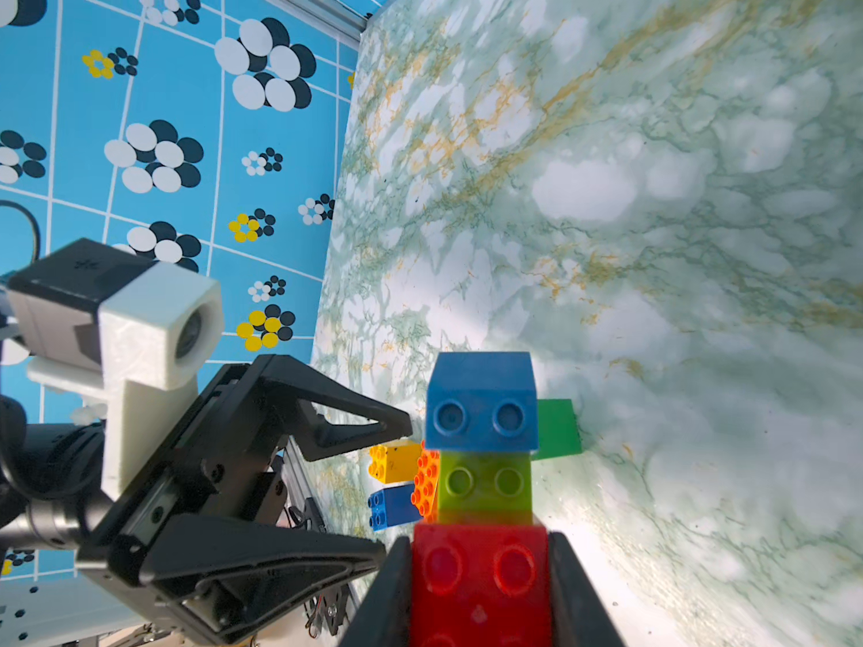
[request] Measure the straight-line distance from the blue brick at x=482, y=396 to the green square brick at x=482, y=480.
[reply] 2.1 cm
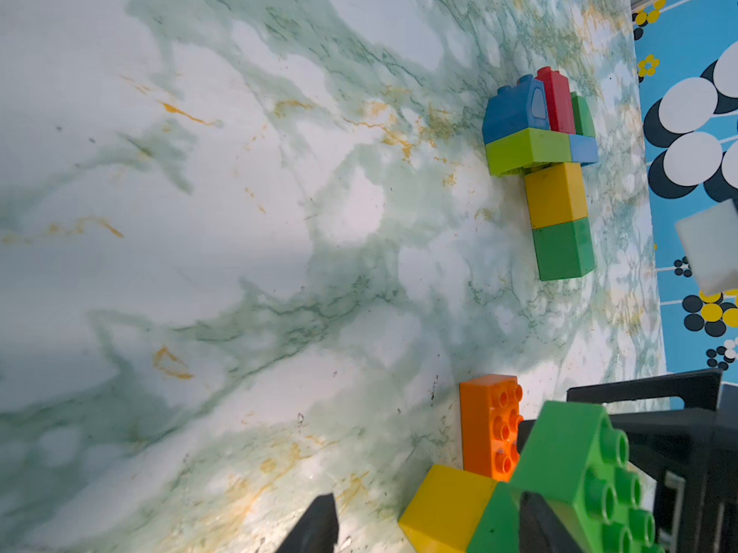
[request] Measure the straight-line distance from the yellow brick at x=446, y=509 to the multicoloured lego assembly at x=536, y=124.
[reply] 20.5 cm
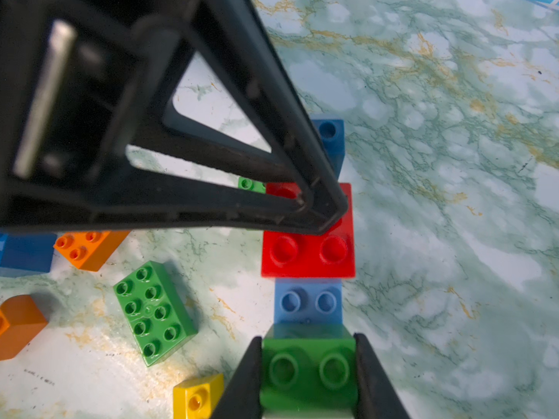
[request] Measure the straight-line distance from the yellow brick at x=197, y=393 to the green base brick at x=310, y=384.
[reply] 11.6 cm
